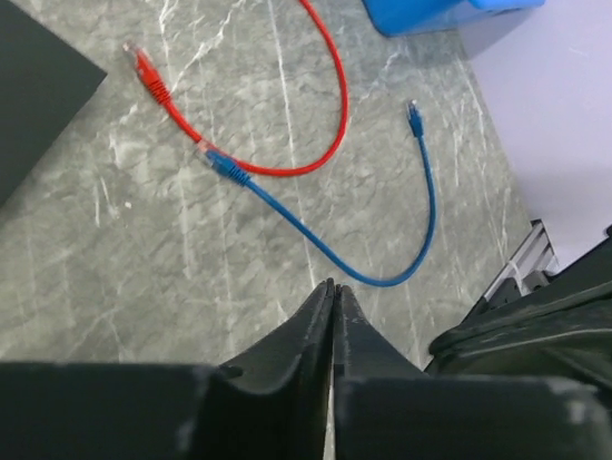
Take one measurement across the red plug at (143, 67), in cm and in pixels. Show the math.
Actual size ≈ 4.8 cm
Edge pixels: (127, 42), (166, 102)
Apparent size = √((166 - 127)² + (102 - 42)²) = 72 px
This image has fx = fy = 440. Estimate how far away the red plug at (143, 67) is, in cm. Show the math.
Distance from the camera = focal length × actual size / apparent size = 440 × 4.8 / 72 = 29.3 cm
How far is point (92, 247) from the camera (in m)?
0.252
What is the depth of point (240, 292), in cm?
31.5
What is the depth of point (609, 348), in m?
0.154
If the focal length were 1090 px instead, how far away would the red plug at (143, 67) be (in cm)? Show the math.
Distance from the camera = focal length × actual size / apparent size = 1090 × 4.8 / 72 = 72.7 cm
